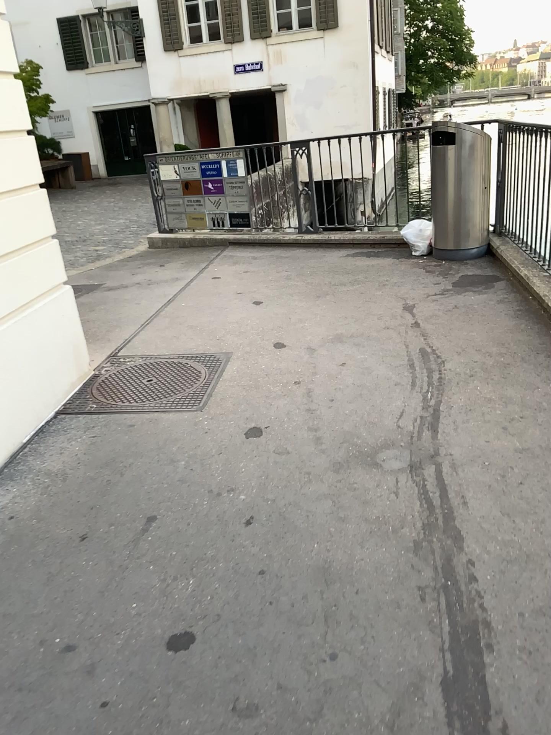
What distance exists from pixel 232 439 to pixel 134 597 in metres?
1.02

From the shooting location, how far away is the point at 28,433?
10.00 feet

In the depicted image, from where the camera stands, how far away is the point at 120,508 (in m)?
2.40

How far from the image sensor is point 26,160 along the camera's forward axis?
315cm

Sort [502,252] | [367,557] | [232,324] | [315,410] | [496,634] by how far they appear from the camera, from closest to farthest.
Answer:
[496,634] < [367,557] < [315,410] < [232,324] < [502,252]

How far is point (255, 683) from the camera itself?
5.28ft

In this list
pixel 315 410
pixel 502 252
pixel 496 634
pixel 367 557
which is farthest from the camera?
pixel 502 252

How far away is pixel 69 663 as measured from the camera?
1728mm

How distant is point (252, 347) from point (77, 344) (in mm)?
1074

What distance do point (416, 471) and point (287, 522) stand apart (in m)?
0.58

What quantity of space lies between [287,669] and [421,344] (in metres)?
2.40

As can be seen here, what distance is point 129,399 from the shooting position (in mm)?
3385

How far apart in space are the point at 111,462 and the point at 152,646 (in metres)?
1.12

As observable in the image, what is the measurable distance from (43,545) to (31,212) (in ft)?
5.86

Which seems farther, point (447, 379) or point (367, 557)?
point (447, 379)

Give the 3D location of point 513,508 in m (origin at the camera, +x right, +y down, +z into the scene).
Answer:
(0.84, 0.51, 2.17)

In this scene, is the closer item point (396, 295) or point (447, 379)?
point (447, 379)

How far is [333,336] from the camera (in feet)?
13.1

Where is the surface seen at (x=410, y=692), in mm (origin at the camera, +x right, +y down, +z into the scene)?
(337, 823, 1540)

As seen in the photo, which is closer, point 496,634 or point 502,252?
point 496,634

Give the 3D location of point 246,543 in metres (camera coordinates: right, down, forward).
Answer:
(-0.10, 0.62, 2.14)

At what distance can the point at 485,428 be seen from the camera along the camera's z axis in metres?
2.69

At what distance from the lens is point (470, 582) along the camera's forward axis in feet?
6.09
